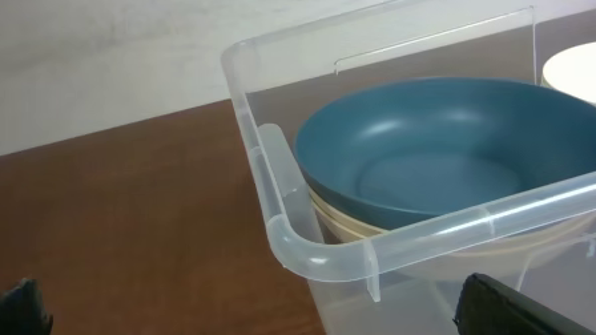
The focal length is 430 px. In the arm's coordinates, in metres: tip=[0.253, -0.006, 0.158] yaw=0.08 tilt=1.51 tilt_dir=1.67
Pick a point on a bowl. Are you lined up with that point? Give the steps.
Bowl: pixel (425, 146)
Going straight down, the gripper lands: below the image
Error right in the image ≈ 0.117 m
Error up in the image ≈ 0.254 m
Image right, in the arm's axes = (cos(yaw), sin(yaw)) = (cos(0.08), sin(0.08)) = (0.997, 0.080)
Image up, in the arm's axes = (-sin(yaw), cos(yaw)) = (-0.080, 0.997)
Move = error right × image right + error up × image up = 0.117 × (0.997, 0.080) + 0.254 × (-0.080, 0.997) = (0.096, 0.263) m
New position = tip + move = (0.253, -0.006) + (0.096, 0.263) = (0.349, 0.257) m
Length of the move = √(0.096² + 0.263²) = 0.280 m
Lined up (within 0.02 m)? 0.280 ≥ 0.02, so no
